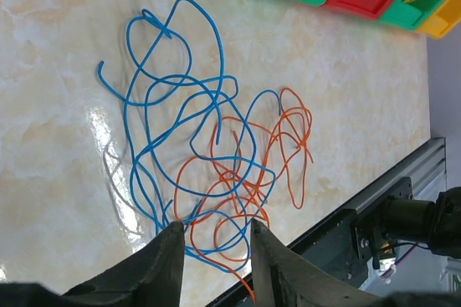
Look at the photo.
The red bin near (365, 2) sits 13.8 inches from the gripper's fingertips.
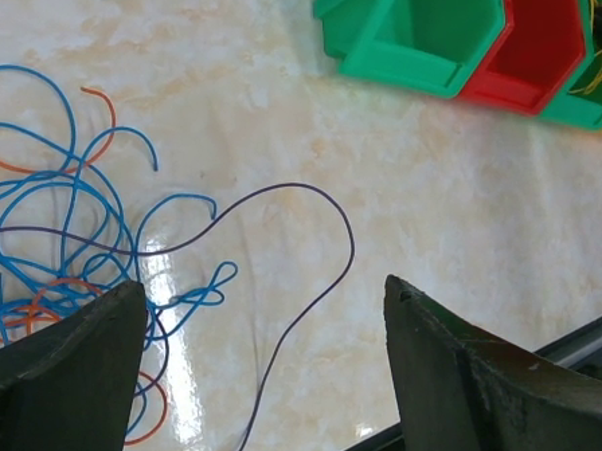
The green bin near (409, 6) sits 15.3 inches from the gripper's fingertips.
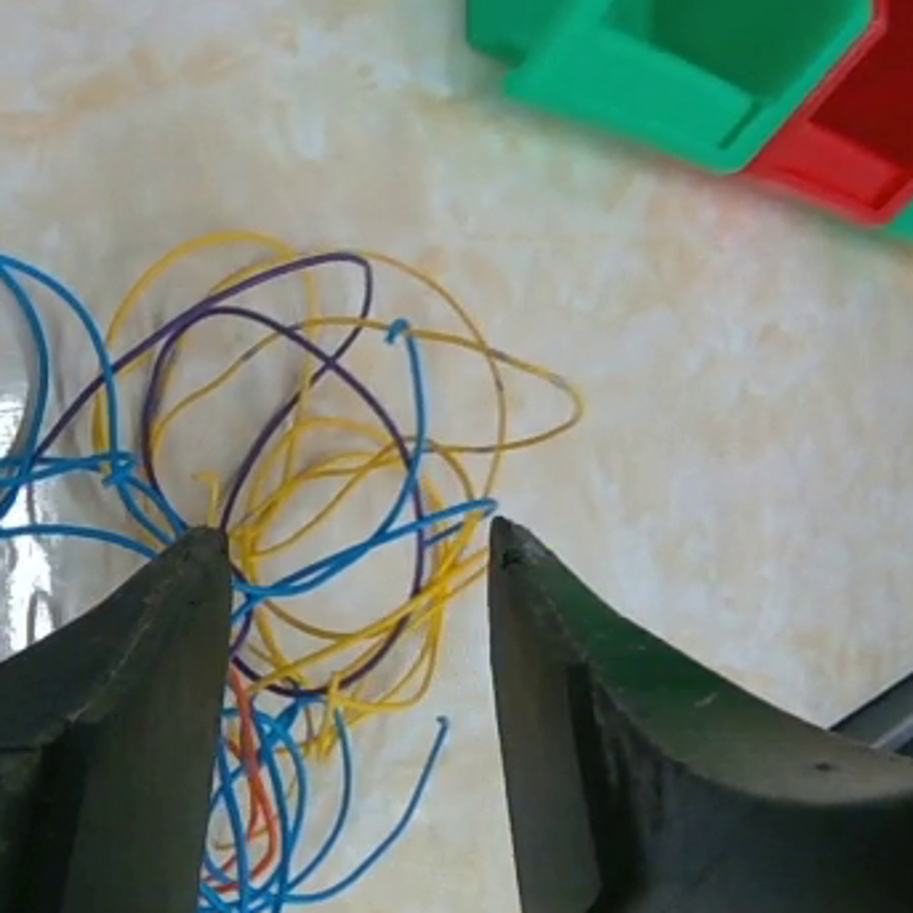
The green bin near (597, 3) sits 7.9 inches from the gripper's fingertips.
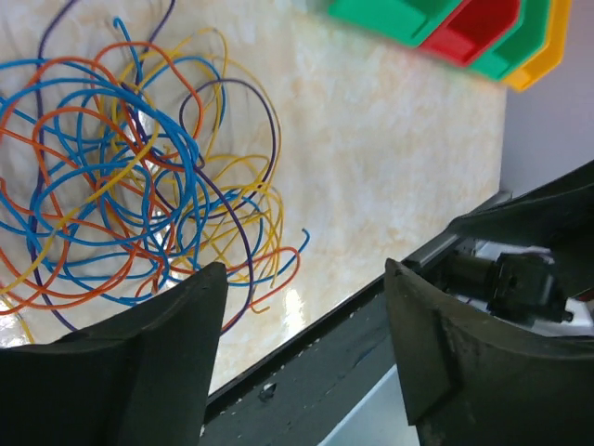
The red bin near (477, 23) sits 15.5 inches from the gripper's fingertips.
